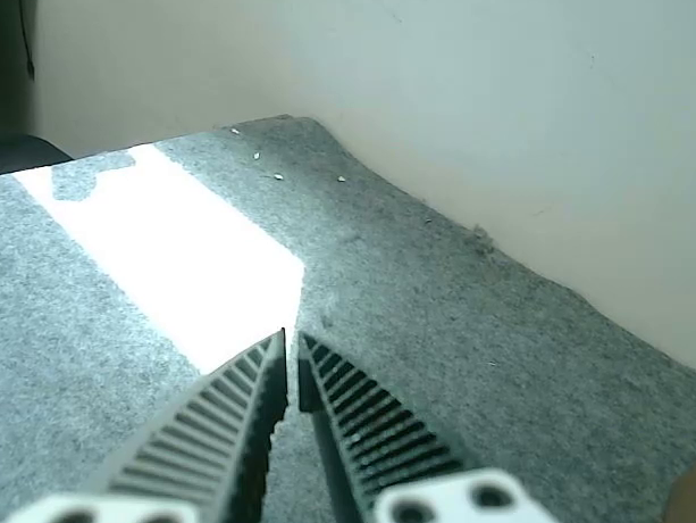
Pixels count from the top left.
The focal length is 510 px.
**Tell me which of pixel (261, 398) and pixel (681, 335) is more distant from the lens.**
Pixel (681, 335).

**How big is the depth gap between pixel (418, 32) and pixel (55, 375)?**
About 17.2 centimeters.

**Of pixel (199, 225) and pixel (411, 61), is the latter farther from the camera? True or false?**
True.

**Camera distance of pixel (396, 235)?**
About 40.0 centimeters.

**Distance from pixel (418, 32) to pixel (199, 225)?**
About 24.2 centimeters.

